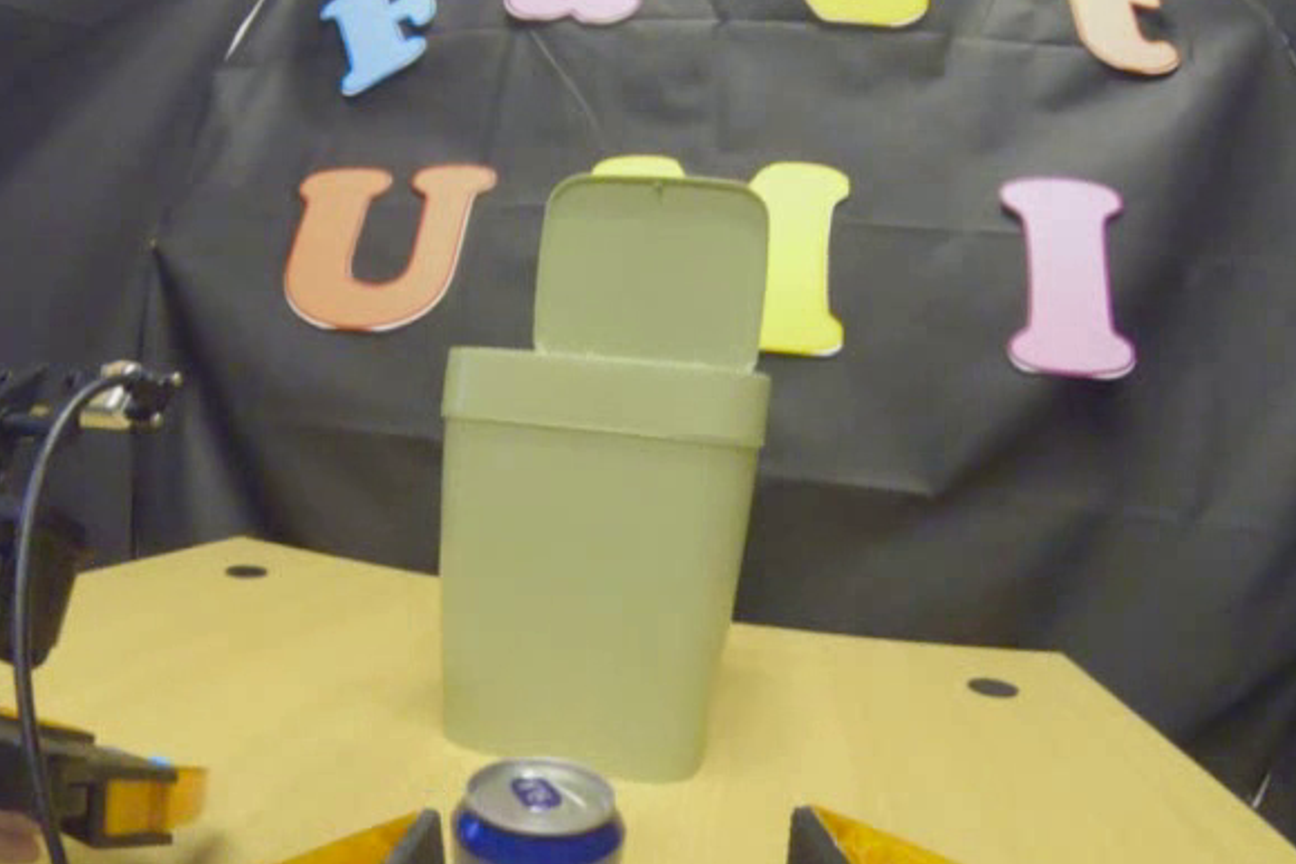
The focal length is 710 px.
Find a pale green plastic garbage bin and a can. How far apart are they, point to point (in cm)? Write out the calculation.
Pale green plastic garbage bin: at (596, 417), depth ≈ 40.0 cm
Can: at (538, 820), depth ≈ 22.7 cm
Offset in the image plane ≈ 18.3 cm
Depth offset = 40.0 - 22.7 = 17.3 cm
Total distance = √(offset in the image plane² + depth offset²) = √(18.3² + 17.3²) = 25.2 cm
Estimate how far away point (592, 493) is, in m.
0.41
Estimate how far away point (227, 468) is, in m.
0.96
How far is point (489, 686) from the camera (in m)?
0.45
